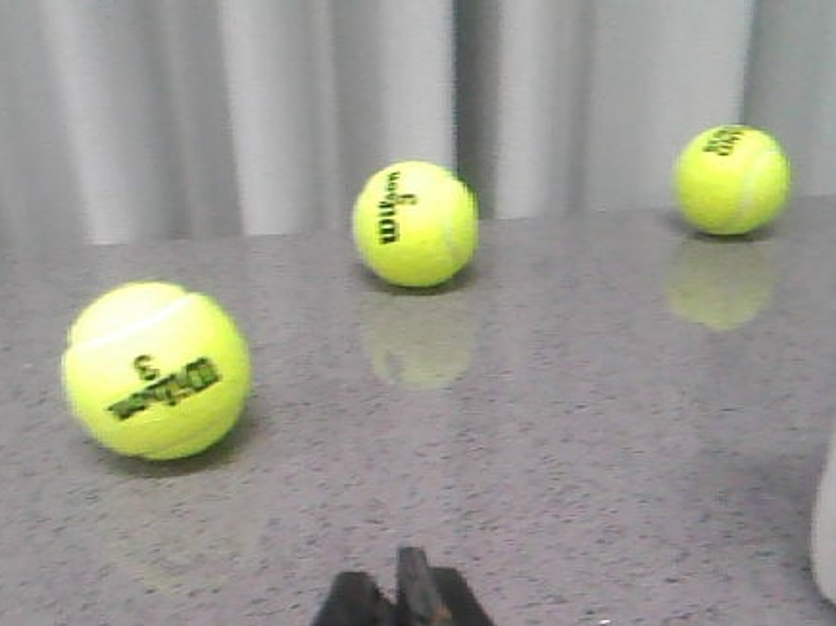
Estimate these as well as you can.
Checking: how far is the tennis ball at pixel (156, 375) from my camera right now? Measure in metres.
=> It's about 0.330 metres away.
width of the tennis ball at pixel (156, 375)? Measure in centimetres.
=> Just about 6.5 centimetres.
